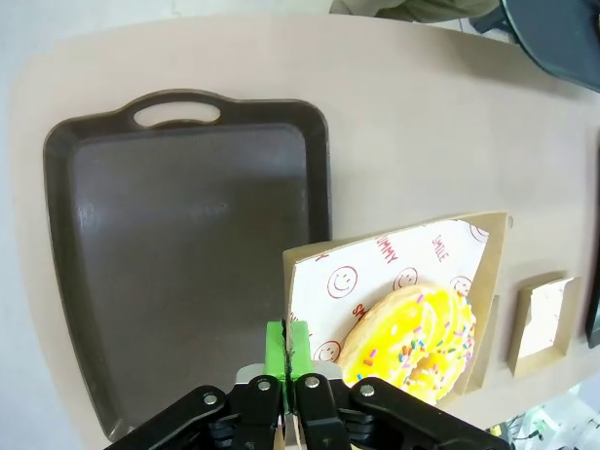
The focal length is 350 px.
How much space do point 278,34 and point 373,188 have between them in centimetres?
19.6

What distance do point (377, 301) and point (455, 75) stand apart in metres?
0.34

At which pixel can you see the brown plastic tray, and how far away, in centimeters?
[185,256], 34.6 centimeters

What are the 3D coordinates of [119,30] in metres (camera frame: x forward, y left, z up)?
(0.305, 0.193, 0.210)

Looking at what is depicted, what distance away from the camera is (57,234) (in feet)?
1.02

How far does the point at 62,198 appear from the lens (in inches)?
12.32

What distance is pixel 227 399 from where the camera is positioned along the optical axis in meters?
0.09

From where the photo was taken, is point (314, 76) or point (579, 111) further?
point (579, 111)

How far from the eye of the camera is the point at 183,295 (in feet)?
1.15

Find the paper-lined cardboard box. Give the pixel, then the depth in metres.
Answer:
(399, 260), 0.170 metres

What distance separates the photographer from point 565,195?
1.436 ft

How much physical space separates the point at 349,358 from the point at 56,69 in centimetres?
39.9

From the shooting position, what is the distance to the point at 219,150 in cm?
33.8

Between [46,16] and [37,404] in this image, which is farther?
[46,16]

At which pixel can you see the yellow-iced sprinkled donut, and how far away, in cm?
(414,342), 16.2 cm

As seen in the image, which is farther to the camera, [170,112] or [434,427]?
[170,112]

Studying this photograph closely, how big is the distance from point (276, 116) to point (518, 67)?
1.145 ft

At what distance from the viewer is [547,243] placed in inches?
17.37

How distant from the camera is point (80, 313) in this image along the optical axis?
331mm

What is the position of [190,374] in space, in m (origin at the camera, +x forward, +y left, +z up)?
(0.365, 0.125, -0.170)
